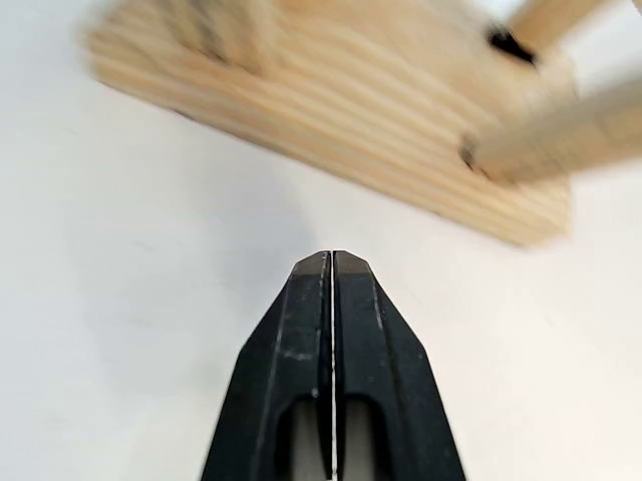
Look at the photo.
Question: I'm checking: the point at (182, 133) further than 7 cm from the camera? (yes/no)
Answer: Yes

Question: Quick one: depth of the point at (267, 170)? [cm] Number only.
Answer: 13.7

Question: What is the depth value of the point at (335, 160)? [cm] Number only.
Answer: 13.8

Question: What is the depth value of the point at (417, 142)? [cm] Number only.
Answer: 14.1

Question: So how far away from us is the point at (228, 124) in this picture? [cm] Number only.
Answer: 13.2

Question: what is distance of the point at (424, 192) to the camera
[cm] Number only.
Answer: 14.4

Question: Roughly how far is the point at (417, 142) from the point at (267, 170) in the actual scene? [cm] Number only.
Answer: 7.0

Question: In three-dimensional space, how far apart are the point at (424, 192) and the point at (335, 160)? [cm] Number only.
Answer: 4.5

